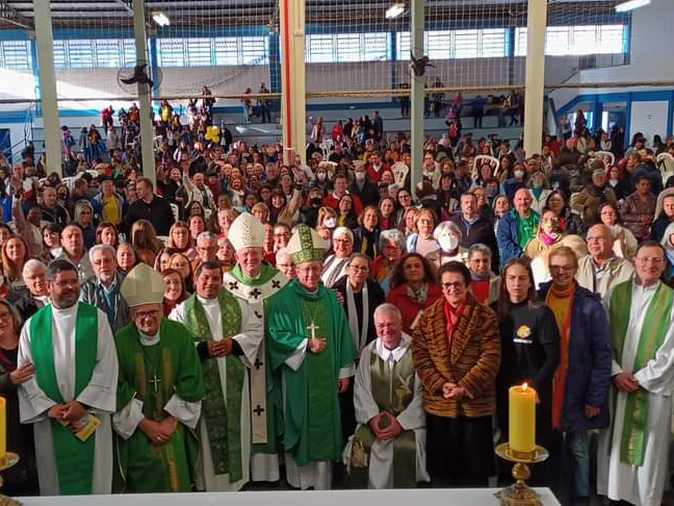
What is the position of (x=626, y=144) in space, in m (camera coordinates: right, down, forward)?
(7.94, -2.99, 23.73)

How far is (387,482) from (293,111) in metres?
8.58

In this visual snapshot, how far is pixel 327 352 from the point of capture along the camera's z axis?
4380 mm

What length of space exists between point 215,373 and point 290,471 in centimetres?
80

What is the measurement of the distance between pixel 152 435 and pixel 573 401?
2047 millimetres

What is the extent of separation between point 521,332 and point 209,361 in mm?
1546

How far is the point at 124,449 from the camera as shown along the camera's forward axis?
155 inches

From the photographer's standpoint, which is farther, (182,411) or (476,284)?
(476,284)

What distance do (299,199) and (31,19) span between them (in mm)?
19927

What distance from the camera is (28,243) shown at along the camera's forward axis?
22.9 ft

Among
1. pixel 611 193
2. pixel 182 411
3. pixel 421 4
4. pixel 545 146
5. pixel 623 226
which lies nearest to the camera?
pixel 182 411

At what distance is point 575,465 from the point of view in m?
4.35

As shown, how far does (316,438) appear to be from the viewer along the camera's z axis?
447 centimetres

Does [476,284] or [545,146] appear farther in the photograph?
[545,146]

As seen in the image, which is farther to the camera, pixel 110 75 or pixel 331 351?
pixel 110 75

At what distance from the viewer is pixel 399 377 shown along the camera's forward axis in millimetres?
4156

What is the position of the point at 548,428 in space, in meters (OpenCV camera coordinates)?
(1.04, 0.87, 4.24)

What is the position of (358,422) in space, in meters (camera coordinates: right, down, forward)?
(0.11, 0.88, 4.37)

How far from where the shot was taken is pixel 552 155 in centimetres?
1483

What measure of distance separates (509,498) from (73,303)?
2.22 metres

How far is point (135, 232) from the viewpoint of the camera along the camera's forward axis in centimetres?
625

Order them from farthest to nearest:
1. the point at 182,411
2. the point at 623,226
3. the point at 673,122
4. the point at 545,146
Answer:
the point at 673,122 > the point at 545,146 > the point at 623,226 > the point at 182,411

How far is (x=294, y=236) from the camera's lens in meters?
5.00
